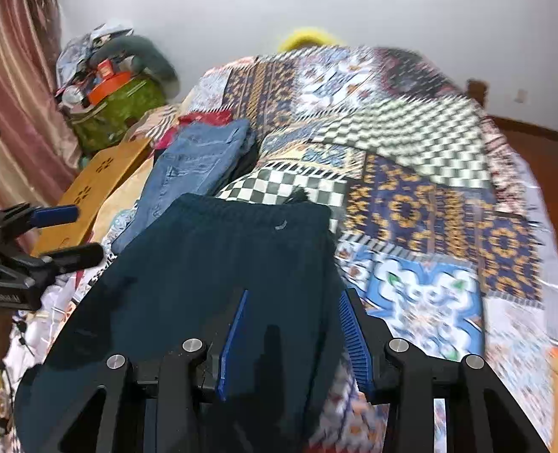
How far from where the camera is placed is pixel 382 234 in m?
0.27

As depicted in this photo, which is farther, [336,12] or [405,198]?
[336,12]

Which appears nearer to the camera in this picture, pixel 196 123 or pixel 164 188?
pixel 164 188

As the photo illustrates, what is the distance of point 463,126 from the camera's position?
0.32 meters

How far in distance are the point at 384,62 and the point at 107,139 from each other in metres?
1.63

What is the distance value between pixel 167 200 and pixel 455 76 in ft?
4.97

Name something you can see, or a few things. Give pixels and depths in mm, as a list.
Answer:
- patchwork bed (428,215): 284 mm

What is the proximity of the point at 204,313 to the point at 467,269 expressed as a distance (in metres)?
0.27

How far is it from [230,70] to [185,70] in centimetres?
104.2

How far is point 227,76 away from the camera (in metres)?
0.63

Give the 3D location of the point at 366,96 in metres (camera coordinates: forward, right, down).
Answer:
(0.452, 0.170, -0.259)

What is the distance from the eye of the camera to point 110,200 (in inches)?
20.29

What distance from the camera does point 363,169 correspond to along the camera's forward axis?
29.9 cm

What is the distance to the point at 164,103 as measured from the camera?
1.54m

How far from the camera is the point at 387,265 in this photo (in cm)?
26.1

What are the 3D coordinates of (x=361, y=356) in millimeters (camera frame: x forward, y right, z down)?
(75, 26, 42)

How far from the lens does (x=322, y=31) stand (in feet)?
3.50

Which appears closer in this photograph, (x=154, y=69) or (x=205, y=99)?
(x=205, y=99)
